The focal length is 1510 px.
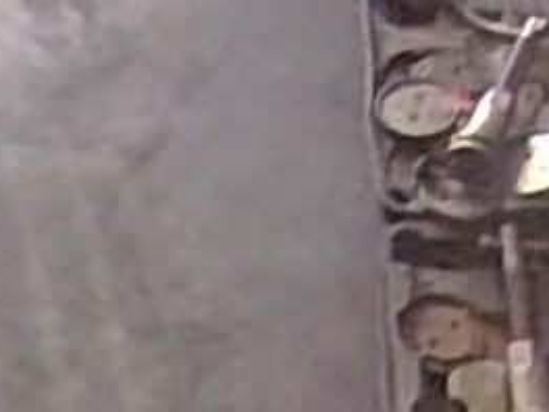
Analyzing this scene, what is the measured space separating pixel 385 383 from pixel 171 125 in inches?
9.88

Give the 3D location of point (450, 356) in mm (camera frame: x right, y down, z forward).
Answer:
(106, 91, 902)

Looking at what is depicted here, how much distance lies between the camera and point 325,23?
1.070m

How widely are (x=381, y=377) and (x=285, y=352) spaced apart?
0.060 meters

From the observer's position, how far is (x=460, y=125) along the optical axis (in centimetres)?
99.3

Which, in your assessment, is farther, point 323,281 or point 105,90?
point 105,90

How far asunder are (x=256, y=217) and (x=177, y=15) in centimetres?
18.5

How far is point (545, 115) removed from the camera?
1.026m

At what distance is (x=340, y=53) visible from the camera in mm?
1060

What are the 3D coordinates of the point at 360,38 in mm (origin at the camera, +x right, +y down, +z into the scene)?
(61, -118, 1063)

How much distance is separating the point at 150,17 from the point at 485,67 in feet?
0.798

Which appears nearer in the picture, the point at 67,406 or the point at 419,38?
the point at 67,406

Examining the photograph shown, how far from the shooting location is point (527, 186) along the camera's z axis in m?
0.962

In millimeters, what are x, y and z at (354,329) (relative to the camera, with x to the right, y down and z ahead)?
(49, 76, 924)

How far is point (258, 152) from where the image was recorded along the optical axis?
1026 millimetres

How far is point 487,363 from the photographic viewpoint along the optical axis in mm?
894

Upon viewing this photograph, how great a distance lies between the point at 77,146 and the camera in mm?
1008

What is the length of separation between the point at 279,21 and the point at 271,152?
0.343ft

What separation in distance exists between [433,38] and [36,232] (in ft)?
1.020

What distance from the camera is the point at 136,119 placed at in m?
1.028
